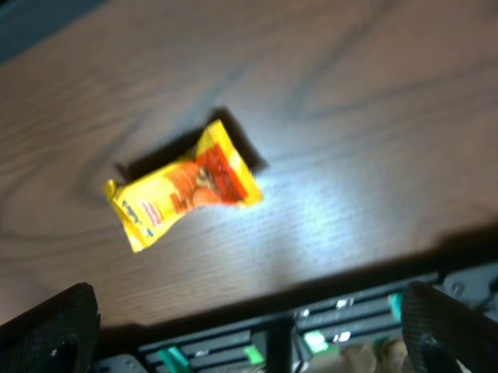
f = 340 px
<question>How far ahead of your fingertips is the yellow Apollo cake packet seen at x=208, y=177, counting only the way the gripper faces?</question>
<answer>5.8 inches</answer>
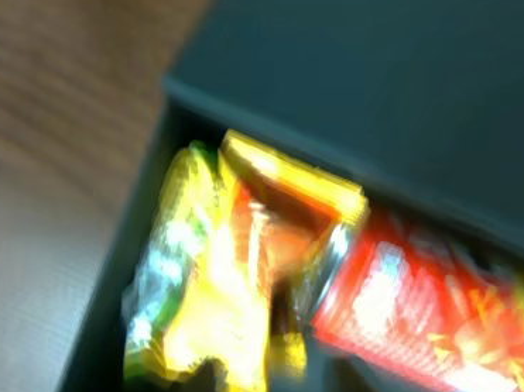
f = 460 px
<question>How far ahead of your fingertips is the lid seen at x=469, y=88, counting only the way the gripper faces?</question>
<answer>4.8 inches</answer>
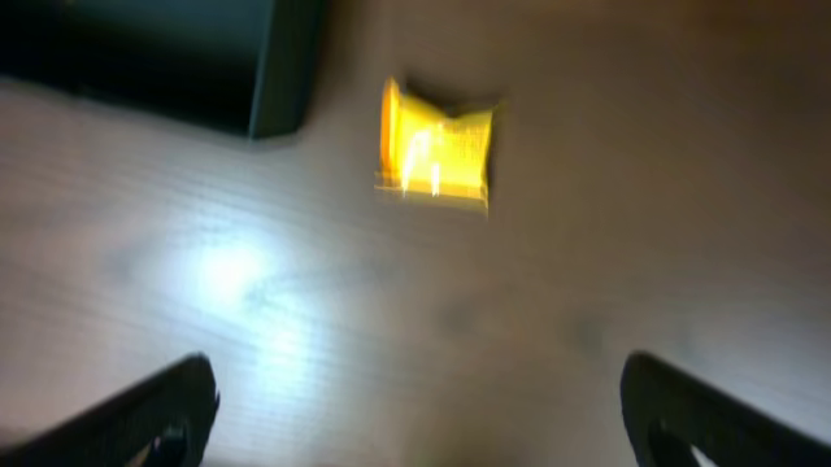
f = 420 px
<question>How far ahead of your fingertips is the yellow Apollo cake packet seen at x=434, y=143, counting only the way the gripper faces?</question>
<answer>6.5 inches</answer>
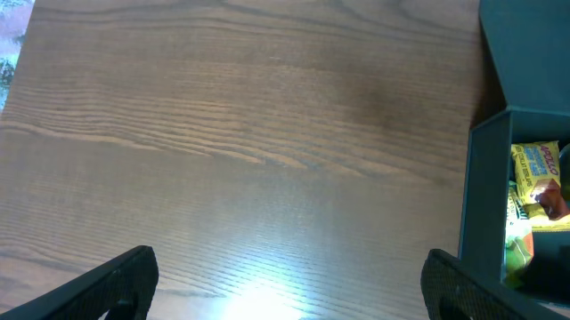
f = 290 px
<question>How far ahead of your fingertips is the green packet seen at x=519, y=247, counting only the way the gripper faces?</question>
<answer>6.4 inches</answer>
